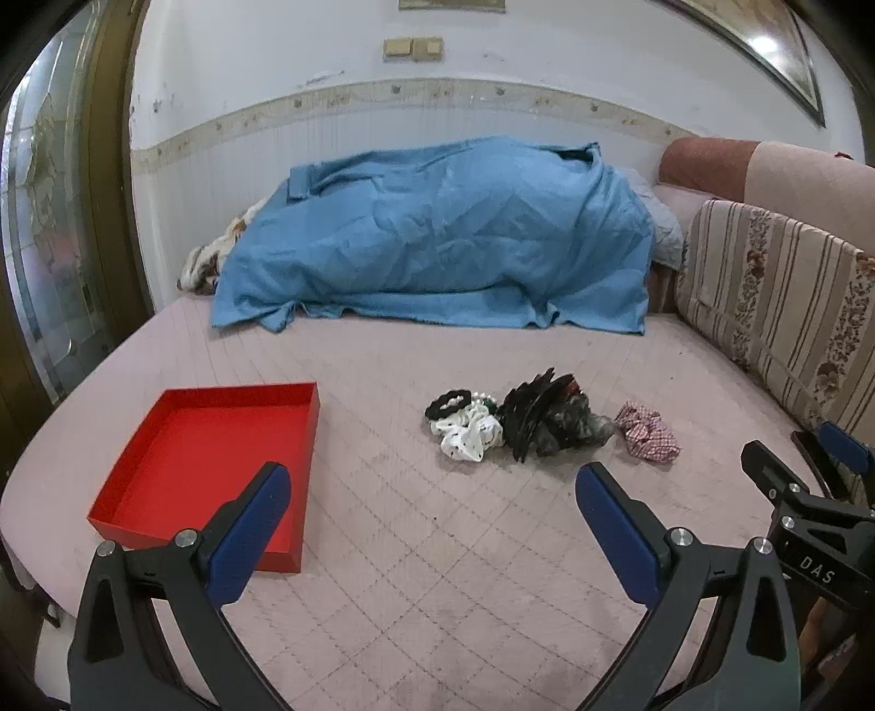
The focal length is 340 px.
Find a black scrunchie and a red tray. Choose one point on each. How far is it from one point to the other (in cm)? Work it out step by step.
Black scrunchie: pixel (438, 408), depth ≈ 38.3 cm
Red tray: pixel (202, 443), depth ≈ 32.5 cm
Offset in the image plane ≈ 28.7 cm
Depth offset = 38.3 − 32.5 = 5.8 cm
Total distance = √(offset in the image plane² + depth offset²) = √(28.7² + 5.8²) = 29.3 cm
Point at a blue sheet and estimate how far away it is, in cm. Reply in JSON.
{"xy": [496, 231], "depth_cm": 60.7}
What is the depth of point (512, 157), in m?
0.668
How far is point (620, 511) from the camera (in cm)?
7.6
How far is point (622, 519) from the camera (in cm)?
7.3
